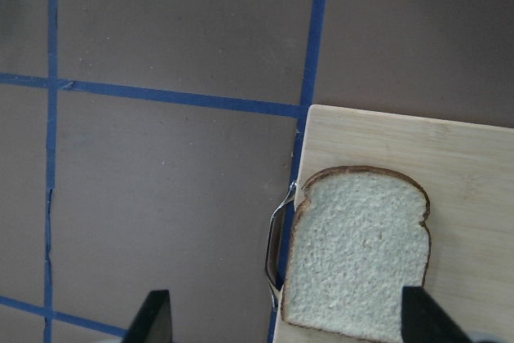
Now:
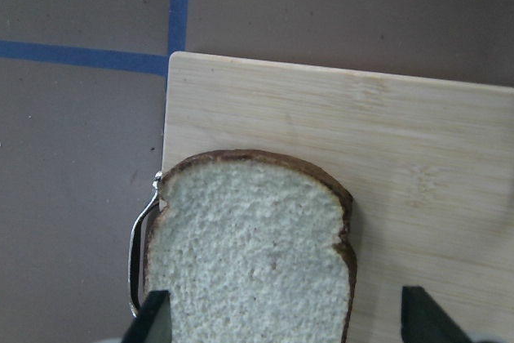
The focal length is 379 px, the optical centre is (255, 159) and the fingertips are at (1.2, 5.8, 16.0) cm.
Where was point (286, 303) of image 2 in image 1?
[386, 260]
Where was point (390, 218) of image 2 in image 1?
[449, 206]
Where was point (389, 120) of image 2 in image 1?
[450, 148]
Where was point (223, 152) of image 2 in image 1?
[347, 167]
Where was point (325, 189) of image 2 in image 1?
[416, 189]
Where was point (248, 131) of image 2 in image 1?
[360, 154]
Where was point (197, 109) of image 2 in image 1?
[326, 141]
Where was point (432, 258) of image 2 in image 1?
[474, 229]
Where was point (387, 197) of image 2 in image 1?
[448, 193]
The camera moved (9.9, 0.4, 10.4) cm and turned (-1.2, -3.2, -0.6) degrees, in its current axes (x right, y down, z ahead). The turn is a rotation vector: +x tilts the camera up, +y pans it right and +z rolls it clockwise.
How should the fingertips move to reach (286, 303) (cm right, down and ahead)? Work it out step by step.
Same point in image 1: (386, 260)
Lens distortion: small
Without the rotation = (386, 260) rotated by (1.2, 3.2, 0.6) degrees = (408, 255)
Parallax in x = 408 - 286 = 122 px
Pixels from centre = 408 - 255 = 153 px
Depth = (focal length × move right - pixels from centre × move ahead) / parallax = (379 × 9.9 - 153 × 10.4) / 122 = (3752.1 - 1591.2) / 122 = 2160.9 / 122 = 17.7 cm
Right of the camera = (x - centre x) × depth / focal length = (286 - 255) × 17.7 / 379 = 1.4 cm
Down from the camera = (y - centre y) × depth / focal length = (303 - 159) × 17.7 / 379 = 6.7 cm
From the fingertips = (right, down, depth) - fingertips = (1.4, 6.7, 17.7) - (1.2, 5.8, 16.0) = (0.2, 0.9, 1.7) cm
If I closed now, would that point be between the fingertips? no
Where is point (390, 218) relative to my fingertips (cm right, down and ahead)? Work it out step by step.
Same point in image 1: (449, 206)
Lens distortion: small
Without the rotation = (449, 206) rotated by (1.2, 3.2, 0.6) degrees = (476, 201)
Parallax in x = 476 - 390 = 86 px
Pixels from centre = 476 - 255 = 221 px
Depth = (focal length × move right - pixels from centre × move ahead) / parallax = (379 × 9.9 - 221 × 10.4) / 86 = (3752.1 - 2298.4) / 86 = 1453.7 / 86 = 16.9 cm
Right of the camera = (x - centre x) × depth / focal length = (390 - 255) × 16.9 / 379 = 6.0 cm
Down from the camera = (y - centre y) × depth / focal length = (218 - 159) × 16.9 / 379 = 2.6 cm
From the fingertips = (right, down, depth) - fingertips = (6.0, 2.6, 16.9) - (1.2, 5.8, 16.0) = (4.8, -3.2, 0.9) cm
If I closed now, would that point be between the fingertips? no
